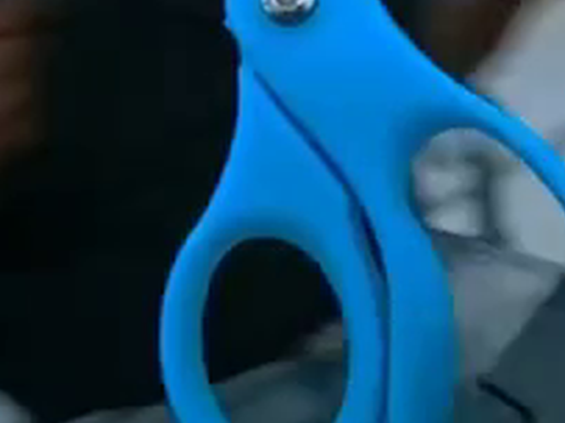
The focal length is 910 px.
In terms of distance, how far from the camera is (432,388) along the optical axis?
106mm

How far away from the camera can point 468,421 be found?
0.068m

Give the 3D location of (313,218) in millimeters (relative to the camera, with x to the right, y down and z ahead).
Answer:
(4, 1, 111)

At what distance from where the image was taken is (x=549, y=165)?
10.0 centimetres

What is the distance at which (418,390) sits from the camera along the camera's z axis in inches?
4.18

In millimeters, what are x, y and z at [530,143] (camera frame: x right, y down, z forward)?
(28, -8, 101)

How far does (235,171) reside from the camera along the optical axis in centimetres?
11.5

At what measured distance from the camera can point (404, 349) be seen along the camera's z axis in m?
0.106

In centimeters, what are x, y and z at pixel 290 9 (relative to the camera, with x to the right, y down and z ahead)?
(0.1, -2.4, 10.9)

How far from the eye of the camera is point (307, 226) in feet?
0.365

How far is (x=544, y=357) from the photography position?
78 mm

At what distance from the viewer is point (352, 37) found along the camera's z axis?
10.7cm
